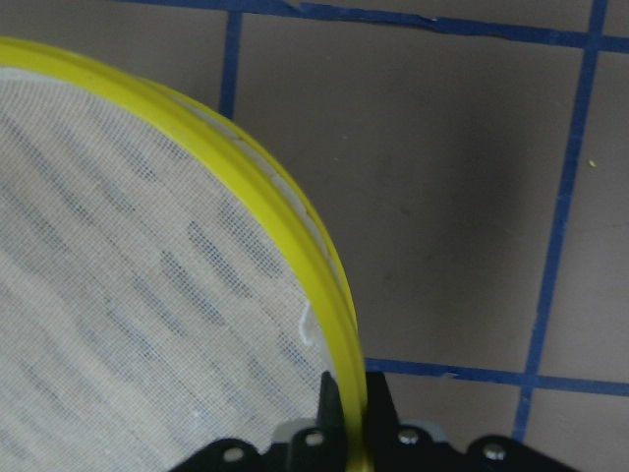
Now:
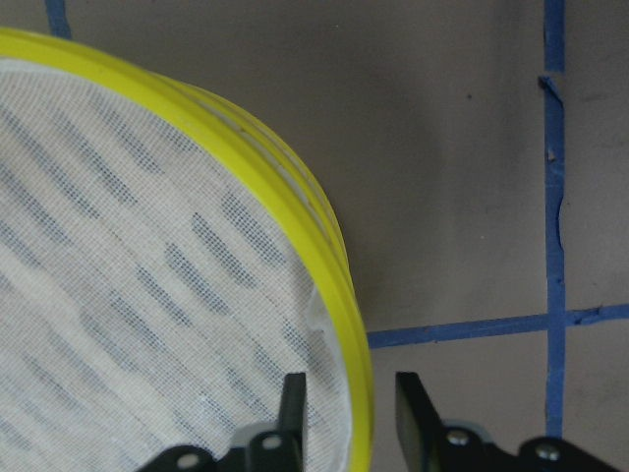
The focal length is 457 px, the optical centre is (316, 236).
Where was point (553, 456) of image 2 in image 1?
on the gripper
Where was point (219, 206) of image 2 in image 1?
moved
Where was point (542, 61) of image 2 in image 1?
hidden
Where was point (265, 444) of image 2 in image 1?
on the gripper
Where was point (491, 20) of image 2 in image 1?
hidden
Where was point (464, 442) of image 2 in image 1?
on the gripper
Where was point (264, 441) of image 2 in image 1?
on the gripper
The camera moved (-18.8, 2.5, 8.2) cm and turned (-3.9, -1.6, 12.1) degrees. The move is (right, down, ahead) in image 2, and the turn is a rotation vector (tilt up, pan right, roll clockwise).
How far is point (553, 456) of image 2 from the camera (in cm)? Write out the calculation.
Same point in image 1: it moves with the camera, so can't triangulate
Depth by eye ≈ 10.2 cm
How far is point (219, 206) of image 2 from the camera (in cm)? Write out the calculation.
Same point in image 1: it moved, so can't triangulate
Depth by eye ≈ 15.3 cm
